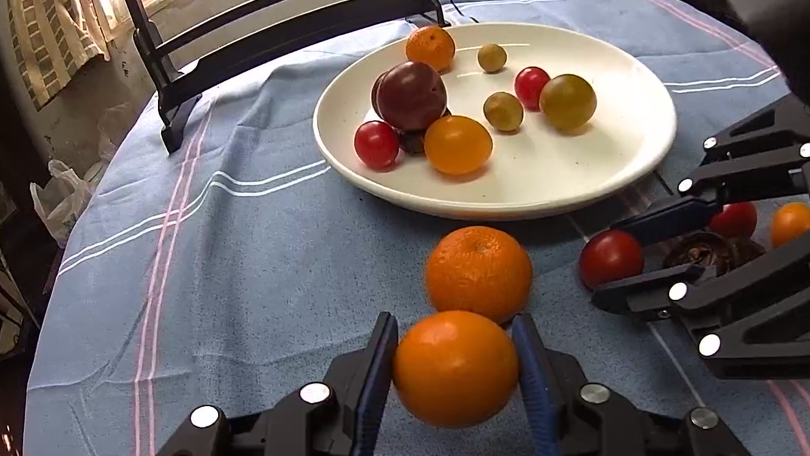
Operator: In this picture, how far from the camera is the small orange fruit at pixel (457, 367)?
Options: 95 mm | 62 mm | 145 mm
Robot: 95 mm
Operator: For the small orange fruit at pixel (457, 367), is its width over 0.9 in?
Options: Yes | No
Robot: Yes
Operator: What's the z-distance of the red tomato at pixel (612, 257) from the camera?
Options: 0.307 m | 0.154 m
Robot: 0.154 m
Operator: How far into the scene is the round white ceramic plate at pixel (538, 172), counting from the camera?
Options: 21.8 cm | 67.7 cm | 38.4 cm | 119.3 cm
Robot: 21.8 cm
